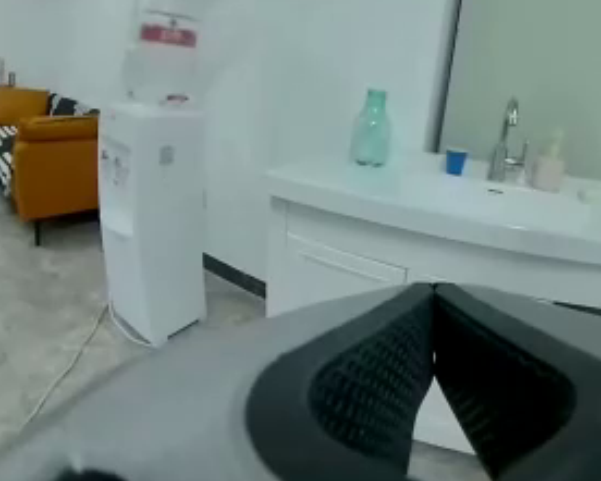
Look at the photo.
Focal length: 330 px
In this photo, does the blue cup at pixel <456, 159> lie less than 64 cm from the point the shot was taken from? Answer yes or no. No.
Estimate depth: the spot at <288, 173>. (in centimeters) 77.3 cm.
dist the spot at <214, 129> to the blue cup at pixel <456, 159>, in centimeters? 115.4 cm.
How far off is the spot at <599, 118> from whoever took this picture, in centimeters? 73.1 cm.
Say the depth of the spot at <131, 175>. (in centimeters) 109.2 cm.
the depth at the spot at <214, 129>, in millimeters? 1575 mm.
